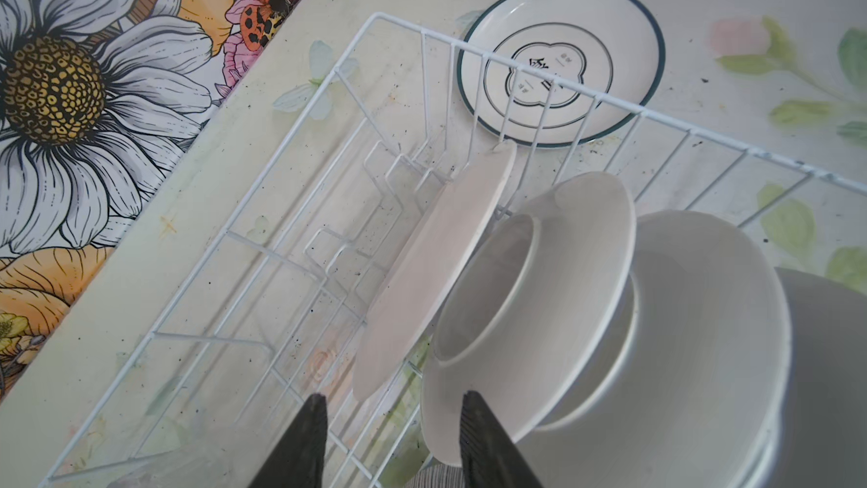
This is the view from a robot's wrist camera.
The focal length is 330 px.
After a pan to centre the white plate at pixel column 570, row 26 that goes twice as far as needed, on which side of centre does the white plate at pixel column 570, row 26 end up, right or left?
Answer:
left
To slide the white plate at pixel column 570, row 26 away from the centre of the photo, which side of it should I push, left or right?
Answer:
left
